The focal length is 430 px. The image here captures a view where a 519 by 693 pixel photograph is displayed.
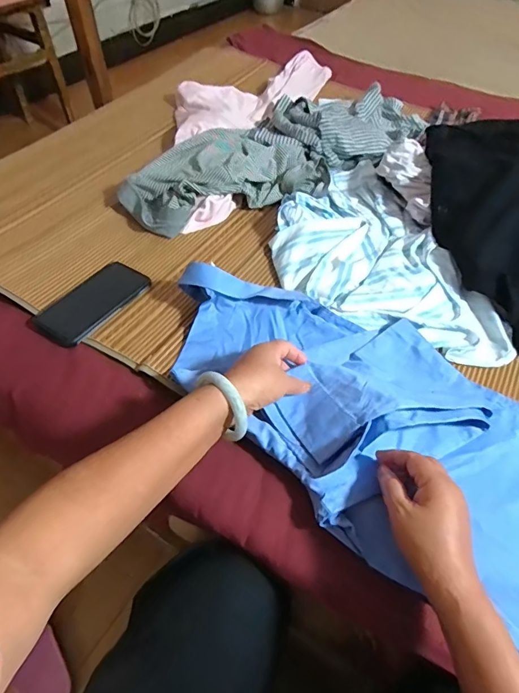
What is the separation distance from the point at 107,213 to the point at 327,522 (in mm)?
617

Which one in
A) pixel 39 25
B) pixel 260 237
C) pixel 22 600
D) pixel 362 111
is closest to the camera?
pixel 22 600

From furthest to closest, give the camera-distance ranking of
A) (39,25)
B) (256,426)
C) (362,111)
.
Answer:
(39,25) → (362,111) → (256,426)

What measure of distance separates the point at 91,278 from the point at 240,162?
0.33m

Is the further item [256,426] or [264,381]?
[256,426]

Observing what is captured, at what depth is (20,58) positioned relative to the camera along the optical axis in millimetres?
1609

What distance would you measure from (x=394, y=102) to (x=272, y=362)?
85.2 centimetres

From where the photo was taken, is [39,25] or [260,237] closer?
[260,237]

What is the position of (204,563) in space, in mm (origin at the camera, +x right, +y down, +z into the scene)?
(-60, 237, 473)

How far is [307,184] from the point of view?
0.80 meters

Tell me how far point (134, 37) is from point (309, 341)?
2.15 meters

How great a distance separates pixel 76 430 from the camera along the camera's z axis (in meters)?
0.52

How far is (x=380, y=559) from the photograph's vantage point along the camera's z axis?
1.399 ft

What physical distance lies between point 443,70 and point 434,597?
1.61m

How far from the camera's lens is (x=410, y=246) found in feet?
2.21

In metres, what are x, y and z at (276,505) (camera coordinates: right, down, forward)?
(0.019, 0.174, 0.473)

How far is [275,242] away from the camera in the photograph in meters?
0.70

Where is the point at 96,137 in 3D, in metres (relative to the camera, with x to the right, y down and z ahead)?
(-0.343, -0.440, 0.912)

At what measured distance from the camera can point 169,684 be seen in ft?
1.33

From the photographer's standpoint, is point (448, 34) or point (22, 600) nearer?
point (22, 600)

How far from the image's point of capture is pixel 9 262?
659 millimetres

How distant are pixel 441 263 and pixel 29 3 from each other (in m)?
1.49

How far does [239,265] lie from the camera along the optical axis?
68.9 cm
